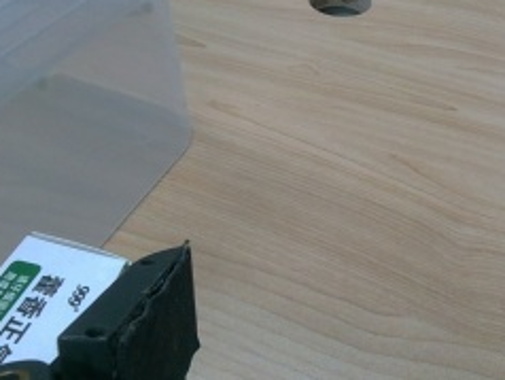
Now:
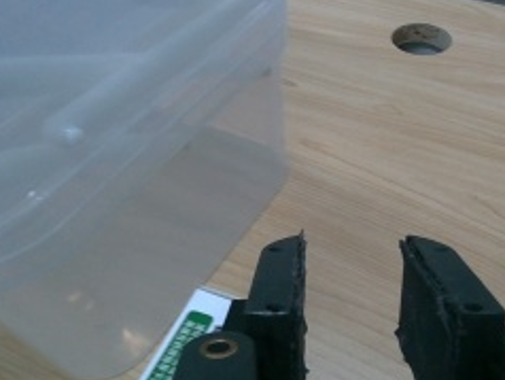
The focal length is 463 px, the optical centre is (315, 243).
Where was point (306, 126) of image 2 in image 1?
[215, 88]
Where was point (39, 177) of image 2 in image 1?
out of view
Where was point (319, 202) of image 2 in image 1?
[227, 166]
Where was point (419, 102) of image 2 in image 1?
[336, 63]
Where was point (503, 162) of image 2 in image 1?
[423, 120]
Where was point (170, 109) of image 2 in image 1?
[5, 31]
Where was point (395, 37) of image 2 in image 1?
out of view
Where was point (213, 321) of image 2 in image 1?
[40, 272]
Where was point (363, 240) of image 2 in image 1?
[274, 204]
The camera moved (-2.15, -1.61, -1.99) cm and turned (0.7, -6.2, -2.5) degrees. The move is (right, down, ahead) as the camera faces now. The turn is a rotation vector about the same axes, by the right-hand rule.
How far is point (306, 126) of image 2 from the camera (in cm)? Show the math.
Same point in image 1: (215, 88)
Lens distortion: small
With the camera's turn undone = (215, 88) rotated by (-0.7, 6.2, 2.5) degrees = (273, 94)
Shift in x = 273 - 306 = -33 px
Pixels from centre = 273 - 315 = -42 px
Depth = (focal length * move right - pixels from centre * move ahead) / shift = (463 * (-2.15) - (-42) * (-1.99)) / (-33) = (-995.45 - 83.58) / (-33) = -1079.03 / (-33) = 32.7 cm
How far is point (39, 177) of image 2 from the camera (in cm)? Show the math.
Same point in image 1: out of view, so can't triangulate
Depth: about 13.2 cm
